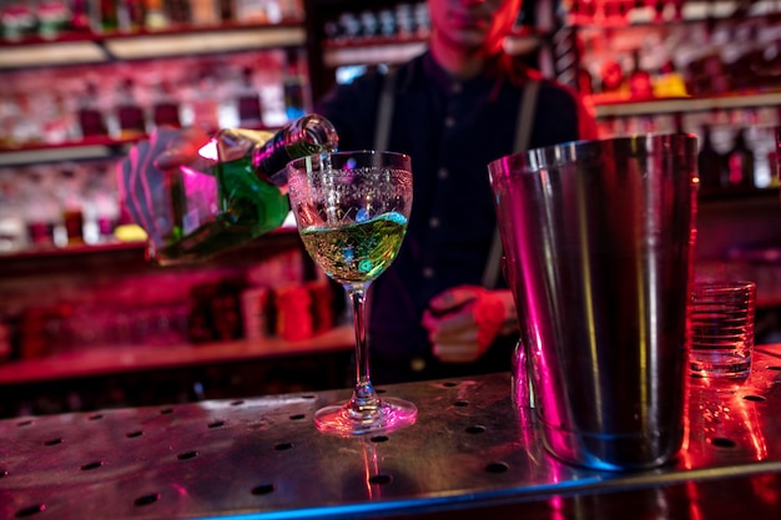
### How long would the metal cocktail shaker seen at 603,291 be if I held it up to a ruler?
A. 7 centimeters
B. 11 centimeters
C. 16 centimeters
D. 5 centimeters
C. 16 centimeters

### Out of the glass stem and the dark shirt, which is closer in?
A. the glass stem
B. the dark shirt
A. the glass stem

### For my lab report, what is the width of the metal cocktail shaker seen at 603,291?
A. 8 centimeters
B. 16 centimeters
C. 12 centimeters
A. 8 centimeters

### Taking depth into account, what's the distance between the dark shirt seen at 441,185 and the glass stem seen at 362,356?
A. 10 centimeters
B. 31 centimeters
C. 18 centimeters
D. 56 centimeters
D. 56 centimeters

### Need the wine glass's length.
A. 8 centimeters
B. 17 centimeters
B. 17 centimeters

### What is the length of the glass stem at its widest or tallest, whichever is longer?
A. 4 centimeters
B. 8 centimeters
C. 1 centimeter
D. 2 centimeters
B. 8 centimeters

